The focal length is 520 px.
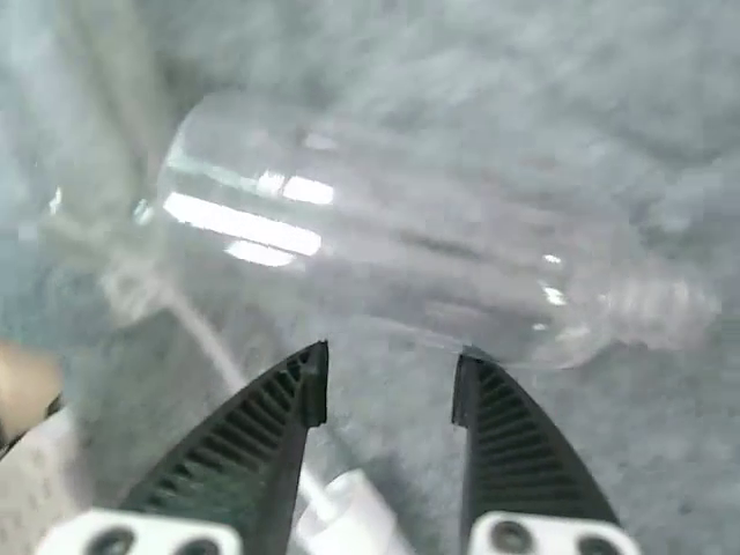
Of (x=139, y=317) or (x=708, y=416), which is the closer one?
(x=708, y=416)

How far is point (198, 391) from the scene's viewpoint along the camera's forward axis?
0.162m

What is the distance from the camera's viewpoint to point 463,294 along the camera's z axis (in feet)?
0.463

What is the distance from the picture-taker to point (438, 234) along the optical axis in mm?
139

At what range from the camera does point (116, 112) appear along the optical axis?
5.82 inches

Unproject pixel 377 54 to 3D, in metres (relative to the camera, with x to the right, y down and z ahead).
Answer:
(-0.001, -0.057, 0.133)

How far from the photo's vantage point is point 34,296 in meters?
0.165

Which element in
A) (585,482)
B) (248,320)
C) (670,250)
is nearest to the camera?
(585,482)

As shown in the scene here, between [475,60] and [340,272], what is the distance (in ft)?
0.213

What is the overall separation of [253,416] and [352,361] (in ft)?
0.169

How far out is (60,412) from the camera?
6.65 inches

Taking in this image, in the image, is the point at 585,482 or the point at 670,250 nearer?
the point at 585,482

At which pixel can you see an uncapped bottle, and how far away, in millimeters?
(405, 266), 143 millimeters

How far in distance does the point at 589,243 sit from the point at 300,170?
78 mm

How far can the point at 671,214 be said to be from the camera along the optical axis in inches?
5.04

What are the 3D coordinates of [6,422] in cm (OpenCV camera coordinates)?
(-12.8, 4.9, 17.7)

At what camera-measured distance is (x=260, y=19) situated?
13.6cm
